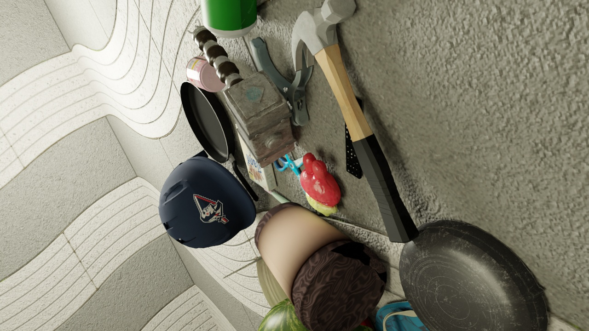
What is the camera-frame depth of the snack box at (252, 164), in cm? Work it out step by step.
Edge pixels: (235, 124), (270, 193)
Real size across the view ≈ 17.0 cm
Size in pixels = sqrt((270 - 235)^2 + (193 - 124)^2) = 77 px
Focal length ≈ 420 px
Distance = focal length * real size / size in pixels = 420 * 17.0 / 77 = 92.7 cm
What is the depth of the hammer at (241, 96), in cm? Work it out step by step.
Edge pixels: (200, 26), (267, 165)
Real size across the view ≈ 27.7 cm
Size in pixels = sqrt((267 - 200)^2 + (165 - 26)^2) = 154 px
Distance = focal length * real size / size in pixels = 420 * 27.7 / 154 = 75.5 cm
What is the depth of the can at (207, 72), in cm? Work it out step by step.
Edge pixels: (190, 59), (219, 91)
Real size across the view ≈ 9.1 cm
Size in pixels = sqrt((219 - 190)^2 + (91 - 59)^2) = 43 px
Distance = focal length * real size / size in pixels = 420 * 9.1 / 43 = 88.9 cm
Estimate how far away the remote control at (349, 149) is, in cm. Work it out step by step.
Edge pixels: (356, 96), (356, 177)
Real size across the view ≈ 12.0 cm
Size in pixels = 177 - 96 = 81 px
Distance = focal length * real size / size in pixels = 420 * 12.0 / 81 = 62.2 cm
